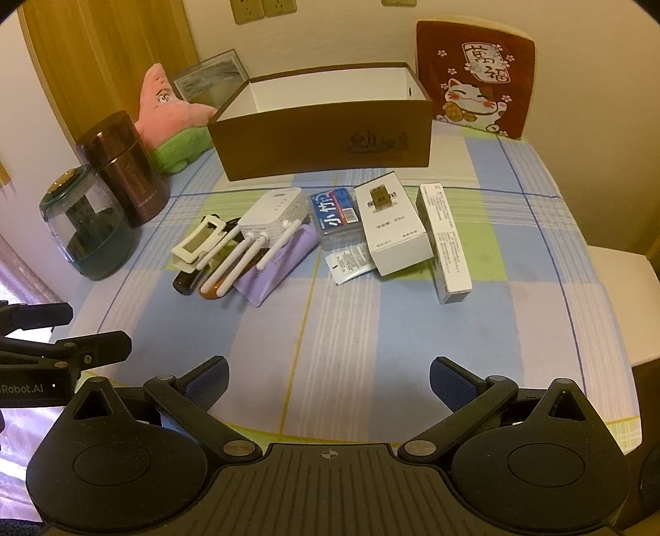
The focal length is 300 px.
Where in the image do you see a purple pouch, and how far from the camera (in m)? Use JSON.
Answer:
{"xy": [274, 264], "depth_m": 0.341}

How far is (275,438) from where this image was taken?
0.244 meters

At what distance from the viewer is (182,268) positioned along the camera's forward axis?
343 millimetres

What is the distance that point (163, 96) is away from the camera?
1.584 ft

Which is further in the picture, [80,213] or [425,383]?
[80,213]

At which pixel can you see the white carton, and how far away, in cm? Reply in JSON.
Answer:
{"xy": [391, 229], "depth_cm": 29.9}

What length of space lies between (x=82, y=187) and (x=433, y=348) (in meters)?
0.475

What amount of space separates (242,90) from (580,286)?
2.200 feet

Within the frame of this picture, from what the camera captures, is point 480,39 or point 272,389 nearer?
point 272,389

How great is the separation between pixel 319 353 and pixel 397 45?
0.756m

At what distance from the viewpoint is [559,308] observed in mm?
276

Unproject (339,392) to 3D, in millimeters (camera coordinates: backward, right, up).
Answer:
(-265, 9, -97)

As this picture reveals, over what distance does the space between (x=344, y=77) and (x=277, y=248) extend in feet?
1.464

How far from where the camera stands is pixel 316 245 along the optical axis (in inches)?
14.86

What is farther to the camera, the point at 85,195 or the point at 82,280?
the point at 82,280

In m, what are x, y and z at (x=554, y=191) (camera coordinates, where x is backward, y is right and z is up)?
(-0.391, 0.370, 0.154)

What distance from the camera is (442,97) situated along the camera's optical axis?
50.0cm

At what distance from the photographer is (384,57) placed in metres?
0.625

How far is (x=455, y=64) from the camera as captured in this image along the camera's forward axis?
43.3cm
